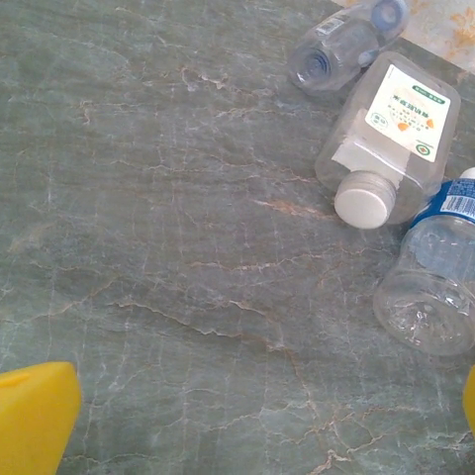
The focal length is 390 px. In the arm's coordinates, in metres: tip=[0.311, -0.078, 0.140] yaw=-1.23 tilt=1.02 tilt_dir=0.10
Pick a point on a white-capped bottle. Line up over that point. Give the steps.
White-capped bottle: pixel (384, 153)
Spot straight below the gripper: (183, 425)
Offset right in the picture ≈ 0.112 m
Offset up in the picture ≈ 0.168 m
Picture right, in the arm's axes = (cos(yaw), sin(yaw)) = (cos(-1.23), sin(-1.23)) = (0.334, -0.942)
Picture up, in the arm's axes = (-sin(yaw), cos(yaw)) = (0.942, 0.334)
Move = offset right × picture right + offset up × picture up = 0.112 × (0.334, -0.942) + 0.168 × (0.942, 0.334) = (0.196, -0.049) m
Goal = tip + move = (0.311, -0.078) + (0.196, -0.049) = (0.507, -0.127) m
Distance to move = √(0.196² + (-0.049)²) = 0.202 m
Lined up before the move (within 0.02 m)? 0.202 ≥ 0.02, so no
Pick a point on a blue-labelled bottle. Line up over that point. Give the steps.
Blue-labelled bottle: pixel (432, 299)
Spot straight below the gripper: (183, 425)
Offset right in the picture ≈ 0.126 m
Offset up in the picture ≈ 0.063 m
Picture right, in the arm's axes = (cos(yaw), sin(yaw)) = (cos(-1.23), sin(-1.23)) = (0.334, -0.942)
Picture up, in the arm's axes = (-sin(yaw), cos(yaw)) = (0.942, 0.334)
Move = offset right × picture right + offset up × picture up = 0.126 × (0.334, -0.942) + 0.063 × (0.942, 0.334) = (0.101, -0.098) m
Goal = tip + move = (0.311, -0.078) + (0.101, -0.098) = (0.412, -0.176) m
Distance to move = √(0.101² + (-0.098)²) = 0.141 m
Lined up before the move (within 0.02 m)? 0.141 ≥ 0.02, so no
